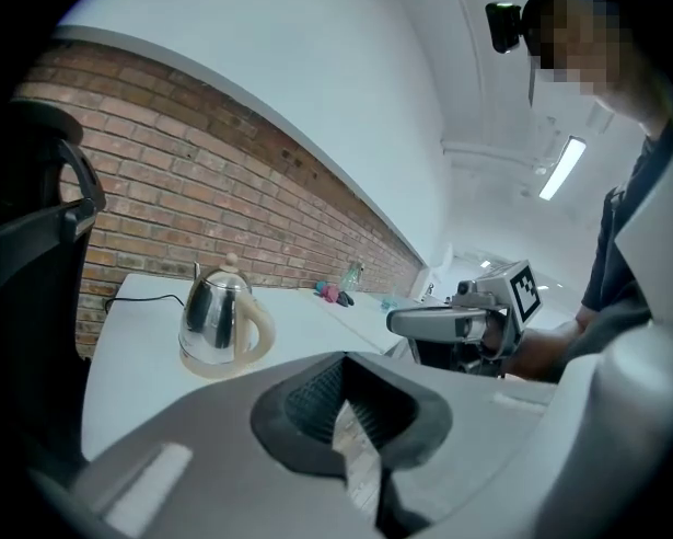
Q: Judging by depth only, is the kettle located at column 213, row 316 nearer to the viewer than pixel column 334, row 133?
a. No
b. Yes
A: b
